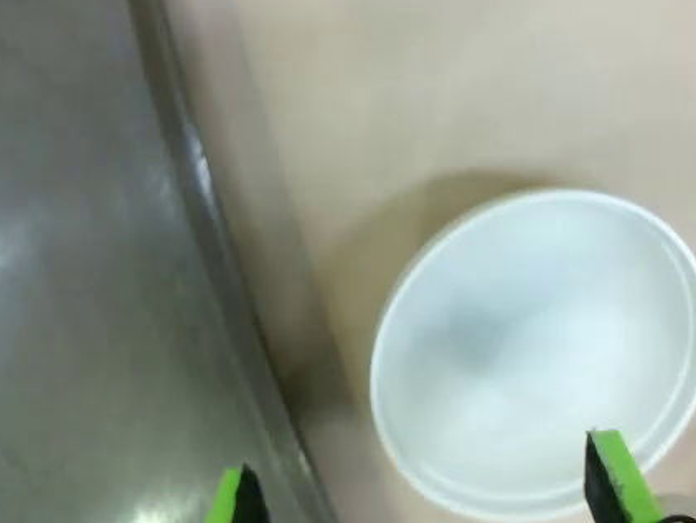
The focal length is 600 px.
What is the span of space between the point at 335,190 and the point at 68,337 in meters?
0.112

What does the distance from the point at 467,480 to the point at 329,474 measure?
0.058 meters

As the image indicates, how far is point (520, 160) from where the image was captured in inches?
8.34

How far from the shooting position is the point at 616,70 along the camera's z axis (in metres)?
0.206

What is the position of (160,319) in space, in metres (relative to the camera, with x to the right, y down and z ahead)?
(-0.067, 0.021, 0.208)

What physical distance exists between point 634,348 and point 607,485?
0.150m

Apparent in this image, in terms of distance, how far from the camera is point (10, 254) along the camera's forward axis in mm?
192

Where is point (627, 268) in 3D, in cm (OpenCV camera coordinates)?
(11.4, 0.4, 22.7)

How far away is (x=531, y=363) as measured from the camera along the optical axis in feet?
0.778

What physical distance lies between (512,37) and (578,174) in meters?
0.059

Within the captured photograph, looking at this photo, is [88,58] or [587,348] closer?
[88,58]

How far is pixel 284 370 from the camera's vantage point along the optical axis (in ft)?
0.729

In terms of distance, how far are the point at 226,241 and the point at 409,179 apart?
6.8cm

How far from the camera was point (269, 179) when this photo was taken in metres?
0.202

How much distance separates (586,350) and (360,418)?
3.91 inches

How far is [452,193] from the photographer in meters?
0.212

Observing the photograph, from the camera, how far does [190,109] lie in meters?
0.191

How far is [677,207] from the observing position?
22.7cm

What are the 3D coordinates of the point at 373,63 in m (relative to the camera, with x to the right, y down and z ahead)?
(0.008, -0.067, 0.195)
